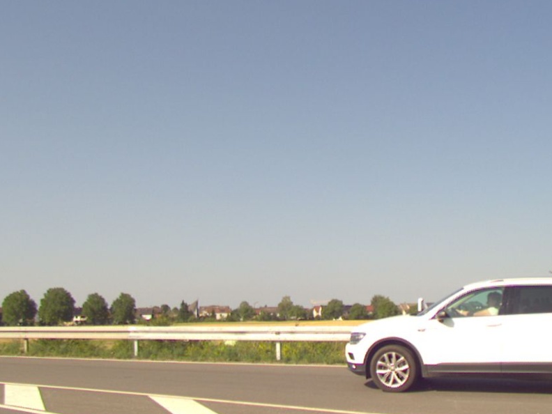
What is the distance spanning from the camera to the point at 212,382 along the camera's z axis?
11916mm

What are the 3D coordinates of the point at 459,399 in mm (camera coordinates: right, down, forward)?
(2493, 2533, 9132)

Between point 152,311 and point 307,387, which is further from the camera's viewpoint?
point 152,311

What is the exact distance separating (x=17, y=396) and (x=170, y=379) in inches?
110

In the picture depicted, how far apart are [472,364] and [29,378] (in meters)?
8.30

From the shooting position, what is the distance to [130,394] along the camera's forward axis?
1045 cm

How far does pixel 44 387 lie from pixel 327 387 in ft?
15.7

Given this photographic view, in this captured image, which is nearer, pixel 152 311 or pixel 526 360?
pixel 526 360

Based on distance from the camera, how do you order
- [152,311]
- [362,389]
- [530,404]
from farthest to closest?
[152,311] > [362,389] > [530,404]

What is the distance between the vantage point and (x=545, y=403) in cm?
868

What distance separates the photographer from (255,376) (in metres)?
12.4

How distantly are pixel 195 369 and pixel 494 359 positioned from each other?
6.92 meters

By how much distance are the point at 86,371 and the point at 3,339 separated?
21.7 ft

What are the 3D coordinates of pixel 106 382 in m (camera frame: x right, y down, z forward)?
(-2.96, 2.99, 12.06)

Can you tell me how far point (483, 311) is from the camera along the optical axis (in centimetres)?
979

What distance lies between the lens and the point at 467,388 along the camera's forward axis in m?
9.49

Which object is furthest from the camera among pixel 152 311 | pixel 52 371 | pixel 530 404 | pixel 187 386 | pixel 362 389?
pixel 152 311

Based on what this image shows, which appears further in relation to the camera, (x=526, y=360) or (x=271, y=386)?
(x=271, y=386)

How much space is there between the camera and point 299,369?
1370 cm

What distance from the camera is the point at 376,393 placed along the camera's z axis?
10.0m

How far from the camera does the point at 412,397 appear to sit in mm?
9382

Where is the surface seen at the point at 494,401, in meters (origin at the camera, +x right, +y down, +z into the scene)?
(2.88, 2.49, 8.88)

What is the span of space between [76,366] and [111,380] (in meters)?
3.38
